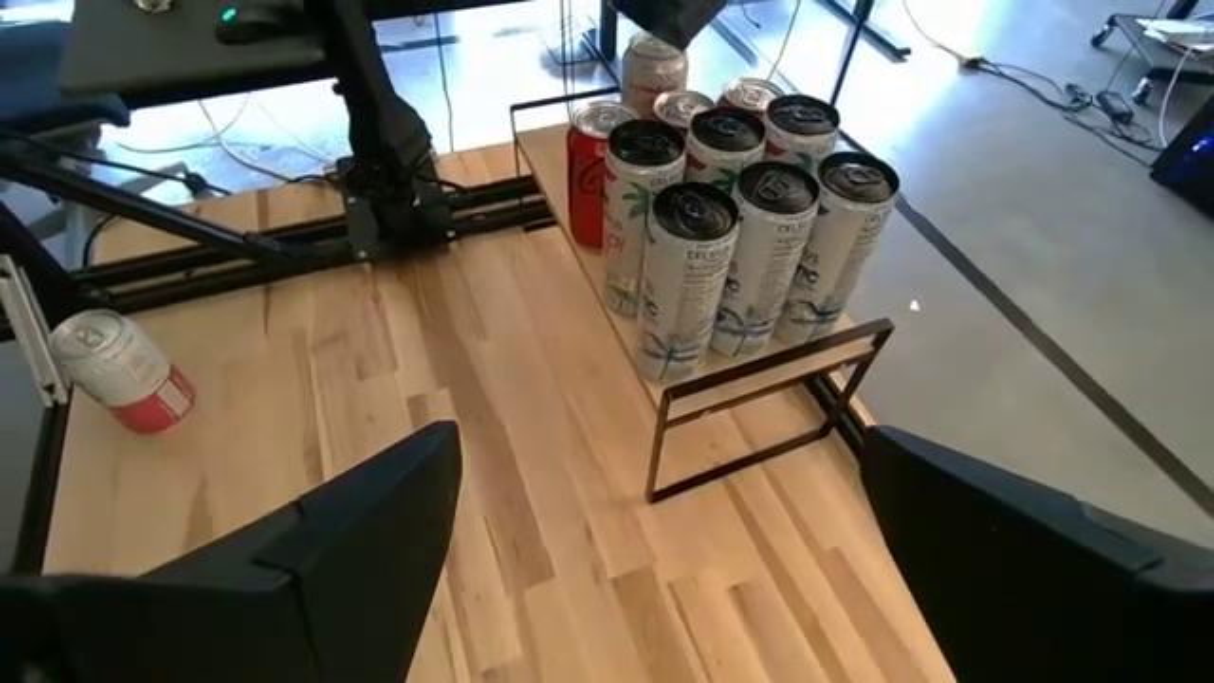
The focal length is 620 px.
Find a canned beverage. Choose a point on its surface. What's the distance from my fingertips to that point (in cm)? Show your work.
Where the fingertips would meet: pixel (679, 446), depth ~ 10.9 cm
Canned beverage: pixel (858, 177), depth ~ 41.4 cm
Ahead = object depth - fingertip depth = 41.4 - 10.9 = 30.5 cm
Right of the fingertips ~ 15.1 cm
Down from the fingertips ~ -13.0 cm
Distance = sqrt(ahead**2 + right**2 + down**2) = sqrt(30.5**2 + 15.1**2 + (-13.0)**2) = 36.4 cm
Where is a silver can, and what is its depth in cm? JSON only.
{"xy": [647, 160], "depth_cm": 41.9}
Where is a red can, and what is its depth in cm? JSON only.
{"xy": [583, 158], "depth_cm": 50.9}
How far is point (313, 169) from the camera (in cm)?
217.2
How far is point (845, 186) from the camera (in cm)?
40.8
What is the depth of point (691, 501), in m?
0.583
